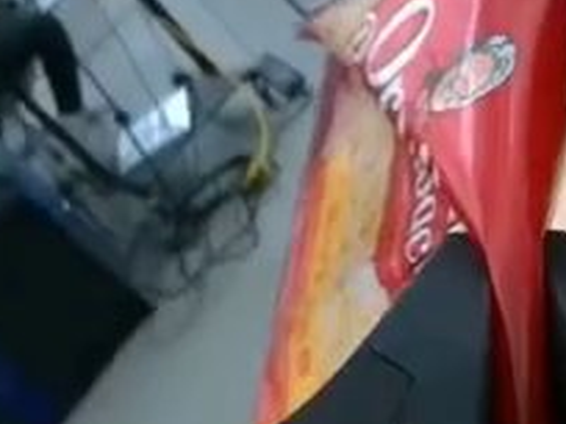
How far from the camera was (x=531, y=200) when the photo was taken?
9.3 cm

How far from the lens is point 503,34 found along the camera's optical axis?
0.10 meters

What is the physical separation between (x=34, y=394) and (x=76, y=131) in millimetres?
983

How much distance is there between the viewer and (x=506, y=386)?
0.276 ft

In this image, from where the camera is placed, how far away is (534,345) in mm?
86

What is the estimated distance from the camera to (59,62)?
2.95 m

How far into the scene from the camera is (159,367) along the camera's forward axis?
2.28 m

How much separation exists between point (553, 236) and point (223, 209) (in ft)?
8.49

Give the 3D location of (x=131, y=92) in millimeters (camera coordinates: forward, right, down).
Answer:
(3317, -523, -432)

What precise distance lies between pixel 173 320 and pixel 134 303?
12.6cm

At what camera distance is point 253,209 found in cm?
255.9

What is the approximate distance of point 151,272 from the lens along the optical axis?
8.680 ft

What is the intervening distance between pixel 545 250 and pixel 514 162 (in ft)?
0.03

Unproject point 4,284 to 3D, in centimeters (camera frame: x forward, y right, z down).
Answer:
(228.1, -64.3, 16.3)

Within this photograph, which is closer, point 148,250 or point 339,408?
point 339,408

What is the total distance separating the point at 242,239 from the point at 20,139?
83.4 cm

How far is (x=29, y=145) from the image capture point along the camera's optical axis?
2859mm

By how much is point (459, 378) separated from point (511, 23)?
0.05 metres

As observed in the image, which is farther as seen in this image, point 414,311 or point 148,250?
point 148,250

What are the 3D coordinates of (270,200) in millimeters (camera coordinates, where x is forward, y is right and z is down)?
(2527, -24, -34)
